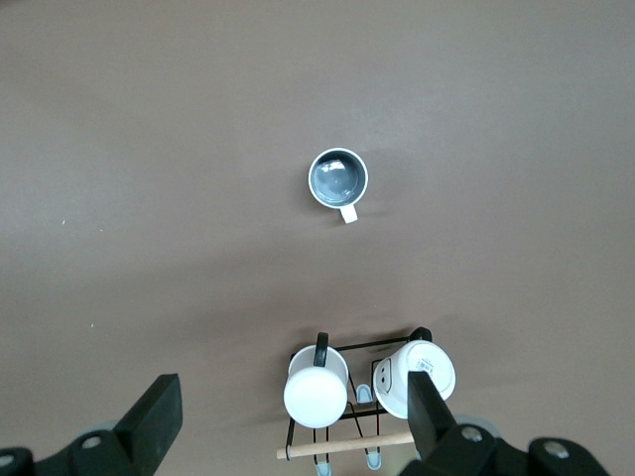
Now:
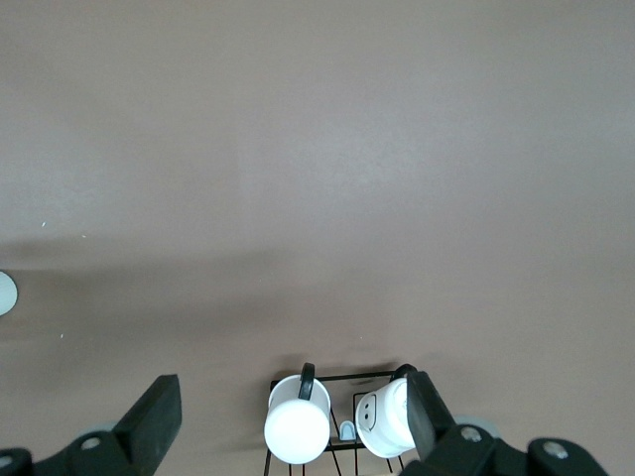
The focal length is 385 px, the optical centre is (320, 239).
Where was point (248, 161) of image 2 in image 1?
[247, 141]
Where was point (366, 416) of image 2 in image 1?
[383, 380]
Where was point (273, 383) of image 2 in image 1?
[292, 355]
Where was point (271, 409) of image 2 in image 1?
[289, 378]
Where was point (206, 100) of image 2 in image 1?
[201, 86]
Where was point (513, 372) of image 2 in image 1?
[532, 329]
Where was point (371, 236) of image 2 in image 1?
[375, 204]
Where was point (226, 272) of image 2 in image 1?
[237, 252]
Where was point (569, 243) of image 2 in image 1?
[581, 193]
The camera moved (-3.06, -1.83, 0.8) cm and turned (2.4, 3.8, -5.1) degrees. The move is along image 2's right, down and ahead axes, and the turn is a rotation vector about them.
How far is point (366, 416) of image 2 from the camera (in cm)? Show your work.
In image 1: (383, 380)
Lens distortion: small
Corrected for the turn = (383, 380) rotated by (-2.4, -3.8, 5.1) degrees = (344, 401)
Parallax in x = 344 - 366 = -22 px
Pixels from centre = 344 - 320 = 24 px
Depth = (focal length * move right - pixels from centre * move ahead) / parallax = (385 * (-3.06) - 24 * 0.8) / (-22) = (-1178.1 - 19.2) / (-22) = -1197.3 / (-22) = 54.4 cm
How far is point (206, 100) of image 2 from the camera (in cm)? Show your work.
In image 1: (201, 86)
Lens distortion: small
Corrected for the turn = (201, 86) rotated by (-2.4, -3.8, 5.1) degrees = (188, 90)
Parallax in x = 188 - 206 = -18 px
Pixels from centre = 188 - 320 = -132 px
Depth = (focal length * move right - pixels from centre * move ahead) / parallax = (385 * (-3.06) - (-132) * 0.8) / (-18) = (-1178.1 - (-105.6)) / (-18) = -1072.5 / (-18) = 59.6 cm
